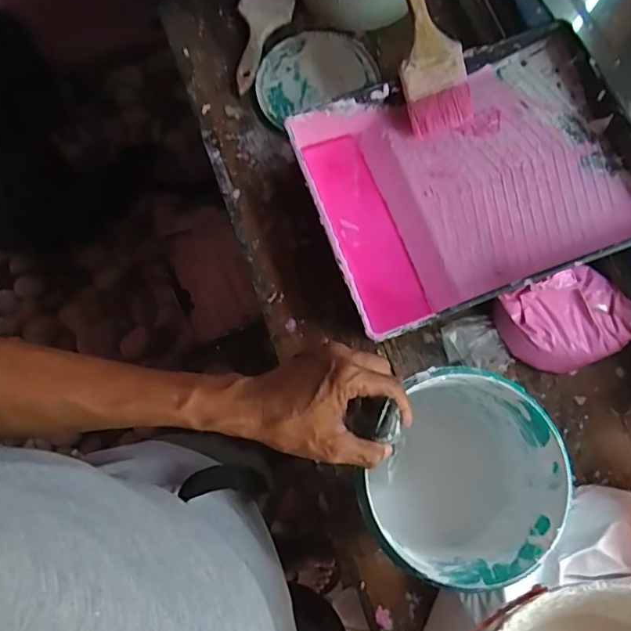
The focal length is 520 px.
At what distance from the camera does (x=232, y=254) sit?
4.959 ft

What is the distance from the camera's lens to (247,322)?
4.476 ft

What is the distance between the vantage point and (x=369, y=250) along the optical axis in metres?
0.628

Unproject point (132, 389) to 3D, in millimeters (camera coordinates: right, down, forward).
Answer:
(-124, 50, 352)

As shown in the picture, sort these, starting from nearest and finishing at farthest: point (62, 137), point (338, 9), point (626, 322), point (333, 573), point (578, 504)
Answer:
point (578, 504) → point (626, 322) → point (338, 9) → point (333, 573) → point (62, 137)

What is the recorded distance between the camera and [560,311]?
579mm

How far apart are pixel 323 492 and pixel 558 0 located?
4.086 feet

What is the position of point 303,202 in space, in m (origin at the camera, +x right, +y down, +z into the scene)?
(-0.015, -0.140, 0.634)

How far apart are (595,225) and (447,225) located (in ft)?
0.519

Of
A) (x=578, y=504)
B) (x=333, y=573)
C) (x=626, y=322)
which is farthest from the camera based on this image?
(x=333, y=573)

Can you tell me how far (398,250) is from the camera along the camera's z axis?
61.9cm

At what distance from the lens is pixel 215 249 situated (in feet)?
4.908

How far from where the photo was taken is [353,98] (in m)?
0.603

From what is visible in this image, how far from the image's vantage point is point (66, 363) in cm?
35.0

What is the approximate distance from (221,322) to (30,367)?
1.199 m

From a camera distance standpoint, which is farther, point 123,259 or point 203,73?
point 123,259

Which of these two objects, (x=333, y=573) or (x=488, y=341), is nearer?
(x=488, y=341)

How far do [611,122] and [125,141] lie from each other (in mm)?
1349

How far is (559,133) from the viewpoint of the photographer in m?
0.605

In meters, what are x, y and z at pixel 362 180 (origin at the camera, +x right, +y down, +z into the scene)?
(0.059, -0.172, 0.649)

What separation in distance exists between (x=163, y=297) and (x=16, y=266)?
397mm

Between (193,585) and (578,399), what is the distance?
0.473 meters
